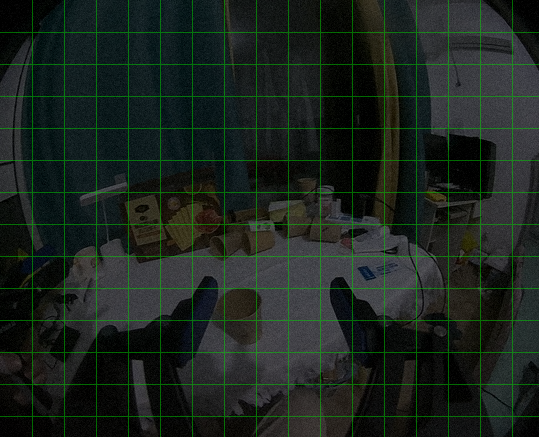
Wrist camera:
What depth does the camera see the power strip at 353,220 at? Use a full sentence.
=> Measured from the camera, the power strip at 353,220 is 26.8 inches away.
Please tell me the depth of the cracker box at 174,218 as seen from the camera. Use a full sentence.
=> The cracker box at 174,218 appears at a camera distance of 23.8 inches.
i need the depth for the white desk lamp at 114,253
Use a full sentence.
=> The distance between the lens and the white desk lamp at 114,253 is 22.7 inches.
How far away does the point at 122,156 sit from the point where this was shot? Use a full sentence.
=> The point at 122,156 is at a depth of 21.8 inches.
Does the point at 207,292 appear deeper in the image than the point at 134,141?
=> no
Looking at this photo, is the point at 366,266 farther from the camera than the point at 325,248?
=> no
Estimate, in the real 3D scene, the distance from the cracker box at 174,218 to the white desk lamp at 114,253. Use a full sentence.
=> The cracker box at 174,218 and the white desk lamp at 114,253 sit about 11.1 inches from each other.
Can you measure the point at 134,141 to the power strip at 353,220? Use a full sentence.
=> The real-world distance between the point at 134,141 and the power strip at 353,220 is approximately 32.2 inches.
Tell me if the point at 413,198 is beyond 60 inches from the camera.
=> no
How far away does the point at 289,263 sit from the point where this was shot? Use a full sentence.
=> From the lens, the point at 289,263 is about 21.6 inches away.
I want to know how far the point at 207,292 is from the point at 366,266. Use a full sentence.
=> As the crow flies, the point at 207,292 to the point at 366,266 is 18.7 inches.
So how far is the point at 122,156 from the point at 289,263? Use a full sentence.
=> The point at 289,263 lies at a distance from the point at 122,156 of about 26.3 inches.
